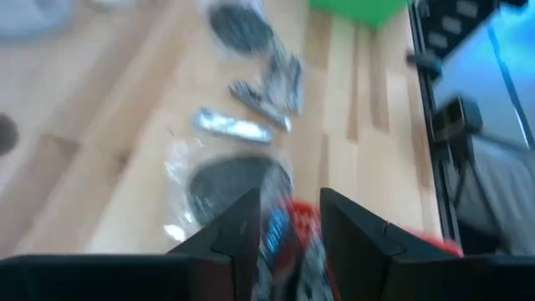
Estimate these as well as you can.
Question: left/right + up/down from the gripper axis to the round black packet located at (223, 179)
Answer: Left: 54 millimetres, then down: 55 millimetres.

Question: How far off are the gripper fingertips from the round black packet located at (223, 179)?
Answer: 156 millimetres.

